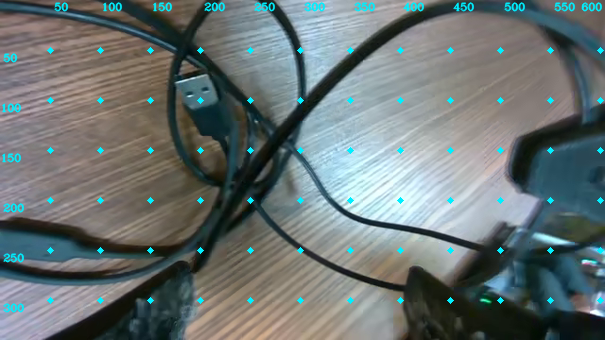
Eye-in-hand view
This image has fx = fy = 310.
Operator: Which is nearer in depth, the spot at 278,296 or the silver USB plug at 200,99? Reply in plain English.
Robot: Pretty sure it's the silver USB plug at 200,99.
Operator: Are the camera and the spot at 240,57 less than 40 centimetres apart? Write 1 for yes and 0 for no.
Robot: 1
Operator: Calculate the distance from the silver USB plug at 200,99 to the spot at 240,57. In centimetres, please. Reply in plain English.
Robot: 3.7 centimetres
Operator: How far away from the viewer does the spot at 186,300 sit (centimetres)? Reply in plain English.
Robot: I'd estimate 8.9 centimetres.
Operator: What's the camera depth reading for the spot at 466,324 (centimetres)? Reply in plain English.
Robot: Depth: 6.1 centimetres.
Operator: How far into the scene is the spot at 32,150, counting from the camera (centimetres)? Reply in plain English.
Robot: Roughly 11.1 centimetres from the viewpoint.
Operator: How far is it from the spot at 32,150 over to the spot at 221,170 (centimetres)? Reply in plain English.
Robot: approx 7.5 centimetres
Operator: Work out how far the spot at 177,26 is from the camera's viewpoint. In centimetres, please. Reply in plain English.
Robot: I'd say 13.1 centimetres.
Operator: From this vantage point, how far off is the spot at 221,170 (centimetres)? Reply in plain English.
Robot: It's roughly 15.9 centimetres from the lens.
